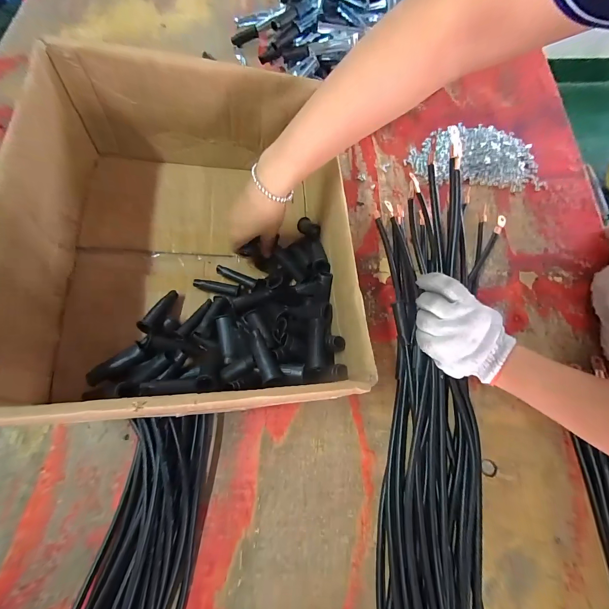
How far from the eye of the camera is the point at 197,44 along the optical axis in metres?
0.714

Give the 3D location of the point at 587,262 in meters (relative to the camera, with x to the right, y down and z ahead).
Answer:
(0.450, -0.066, 0.474)

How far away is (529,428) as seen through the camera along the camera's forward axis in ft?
1.300

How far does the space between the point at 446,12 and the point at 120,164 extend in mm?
463

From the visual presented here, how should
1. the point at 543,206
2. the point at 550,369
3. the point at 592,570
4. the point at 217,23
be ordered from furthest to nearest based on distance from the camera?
the point at 217,23, the point at 543,206, the point at 592,570, the point at 550,369

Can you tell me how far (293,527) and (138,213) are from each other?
1.535 feet

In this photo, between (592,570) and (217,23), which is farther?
(217,23)

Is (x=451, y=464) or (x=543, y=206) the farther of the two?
(x=543, y=206)

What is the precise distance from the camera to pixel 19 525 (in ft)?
1.247

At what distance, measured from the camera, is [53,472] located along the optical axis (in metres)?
0.399

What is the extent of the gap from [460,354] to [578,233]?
356 mm

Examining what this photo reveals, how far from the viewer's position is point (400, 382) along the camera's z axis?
41.4 centimetres

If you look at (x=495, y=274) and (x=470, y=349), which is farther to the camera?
(x=495, y=274)

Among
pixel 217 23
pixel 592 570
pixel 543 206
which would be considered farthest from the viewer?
pixel 217 23

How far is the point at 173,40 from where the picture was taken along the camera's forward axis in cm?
71.3

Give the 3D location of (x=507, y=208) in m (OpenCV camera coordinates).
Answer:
(0.350, -0.166, 0.515)

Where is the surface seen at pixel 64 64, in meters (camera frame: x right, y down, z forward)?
(-0.278, -0.278, 0.345)

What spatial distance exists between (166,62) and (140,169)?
17.1 centimetres

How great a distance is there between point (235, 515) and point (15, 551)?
274mm

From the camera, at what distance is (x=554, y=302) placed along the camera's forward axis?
0.453 meters

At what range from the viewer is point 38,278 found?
31.5 centimetres

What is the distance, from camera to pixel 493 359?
0.356 m

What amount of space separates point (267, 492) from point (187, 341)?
0.218m
